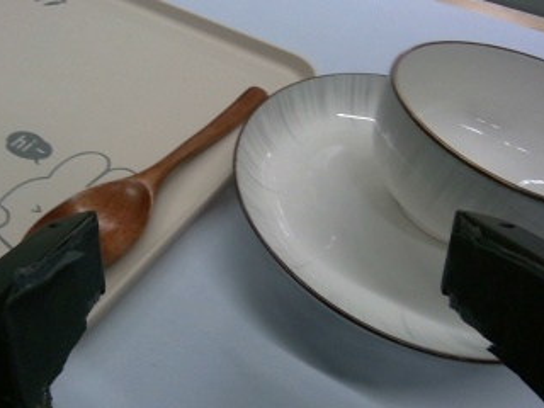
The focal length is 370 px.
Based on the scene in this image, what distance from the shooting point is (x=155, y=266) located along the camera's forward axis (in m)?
0.173

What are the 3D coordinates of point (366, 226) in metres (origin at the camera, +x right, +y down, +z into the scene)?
(0.049, 0.012, 0.199)

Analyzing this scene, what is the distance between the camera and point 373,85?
24.8cm

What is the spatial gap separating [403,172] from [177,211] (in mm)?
111

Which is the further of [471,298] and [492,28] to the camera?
[492,28]

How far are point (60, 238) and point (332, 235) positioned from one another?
14.2 centimetres

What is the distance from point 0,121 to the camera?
0.216m

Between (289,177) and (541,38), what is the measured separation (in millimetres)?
347

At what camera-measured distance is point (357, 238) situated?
0.194m

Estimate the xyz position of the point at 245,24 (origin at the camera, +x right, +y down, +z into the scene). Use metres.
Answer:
(-0.024, -0.165, 0.337)

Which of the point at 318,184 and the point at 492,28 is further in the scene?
the point at 492,28

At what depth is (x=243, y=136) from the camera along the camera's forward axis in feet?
0.634

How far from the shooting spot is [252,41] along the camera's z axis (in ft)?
0.973

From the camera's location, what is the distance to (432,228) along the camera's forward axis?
163mm

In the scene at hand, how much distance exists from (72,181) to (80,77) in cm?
10.2

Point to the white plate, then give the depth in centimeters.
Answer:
(306,221), 19.4 centimeters

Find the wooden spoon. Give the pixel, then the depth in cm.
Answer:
(136, 186), 18.4 cm

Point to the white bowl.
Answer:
[493,145]

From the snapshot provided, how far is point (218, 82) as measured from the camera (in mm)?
271
